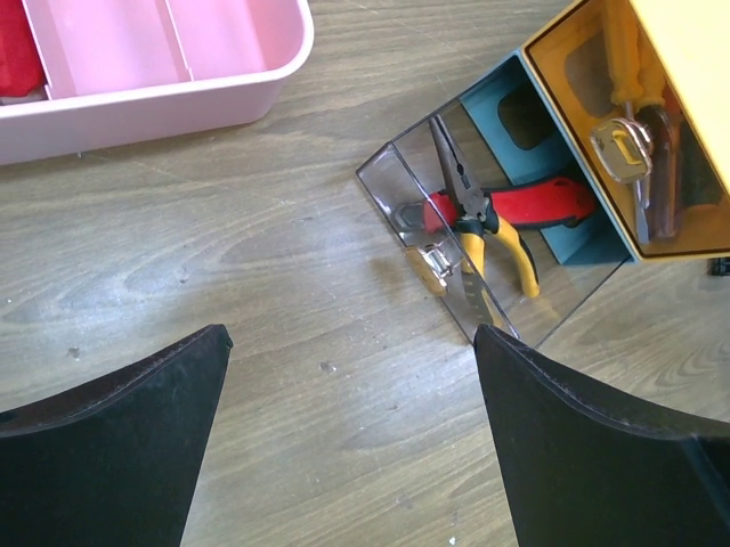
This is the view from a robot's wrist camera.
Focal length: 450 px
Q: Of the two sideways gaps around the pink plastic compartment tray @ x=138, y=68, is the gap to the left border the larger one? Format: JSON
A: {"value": "no"}
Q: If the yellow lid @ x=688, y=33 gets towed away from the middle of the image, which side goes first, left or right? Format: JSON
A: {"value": "right"}
